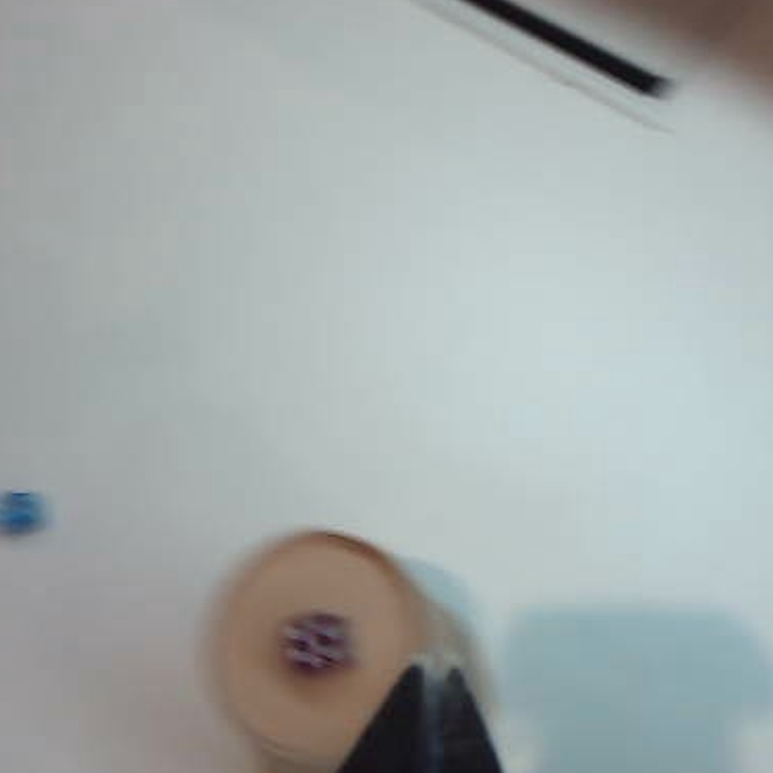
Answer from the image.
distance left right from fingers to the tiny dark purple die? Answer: left: 4.4 cm
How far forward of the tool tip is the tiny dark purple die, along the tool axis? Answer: ~9.2 cm
